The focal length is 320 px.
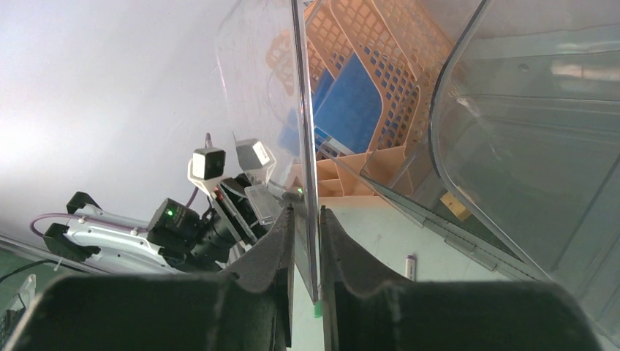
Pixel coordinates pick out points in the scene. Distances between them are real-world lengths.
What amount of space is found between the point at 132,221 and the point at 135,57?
19.96 inches

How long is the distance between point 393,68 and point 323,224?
0.561 metres

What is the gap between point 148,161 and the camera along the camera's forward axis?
0.913 meters

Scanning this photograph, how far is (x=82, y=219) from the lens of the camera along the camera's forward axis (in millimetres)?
525

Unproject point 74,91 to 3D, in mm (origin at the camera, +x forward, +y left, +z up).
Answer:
(800, 611, 215)

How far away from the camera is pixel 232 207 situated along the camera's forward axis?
427 millimetres

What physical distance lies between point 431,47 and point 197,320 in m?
0.578

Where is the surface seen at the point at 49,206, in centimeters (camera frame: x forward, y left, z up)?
(85.6, 72.3, -8.5)

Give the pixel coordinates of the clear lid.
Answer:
[301,124]

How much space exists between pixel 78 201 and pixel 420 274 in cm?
58.2

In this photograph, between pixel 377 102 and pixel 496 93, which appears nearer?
pixel 496 93

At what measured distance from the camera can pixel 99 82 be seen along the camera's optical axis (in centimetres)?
81.3

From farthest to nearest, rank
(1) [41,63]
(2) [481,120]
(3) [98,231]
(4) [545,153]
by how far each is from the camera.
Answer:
(1) [41,63], (3) [98,231], (2) [481,120], (4) [545,153]

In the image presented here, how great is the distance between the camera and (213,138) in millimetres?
963

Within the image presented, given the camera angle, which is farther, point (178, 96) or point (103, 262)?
point (178, 96)

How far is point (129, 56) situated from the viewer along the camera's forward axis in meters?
0.821

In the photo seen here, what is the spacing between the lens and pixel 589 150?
0.304m

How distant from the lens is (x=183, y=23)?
0.844 m
